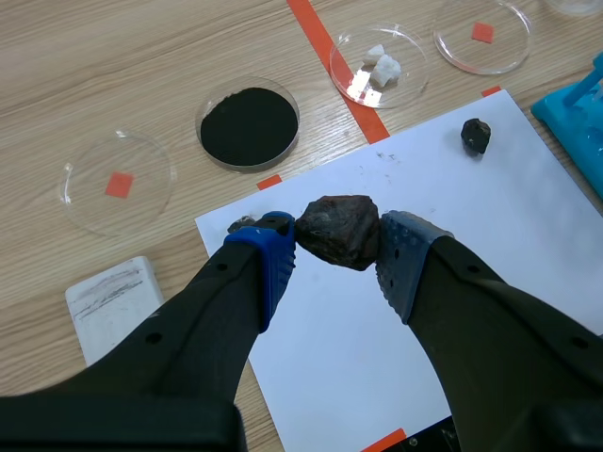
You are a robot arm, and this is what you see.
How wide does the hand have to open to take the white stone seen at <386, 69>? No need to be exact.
0.02 m

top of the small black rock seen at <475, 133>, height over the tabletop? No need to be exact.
0.02 m

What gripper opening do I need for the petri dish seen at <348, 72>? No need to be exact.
0.09 m

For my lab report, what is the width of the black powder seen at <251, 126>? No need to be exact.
0.08 m

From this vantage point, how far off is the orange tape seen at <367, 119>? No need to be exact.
0.32 m

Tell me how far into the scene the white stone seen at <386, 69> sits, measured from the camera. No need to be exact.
0.32 m

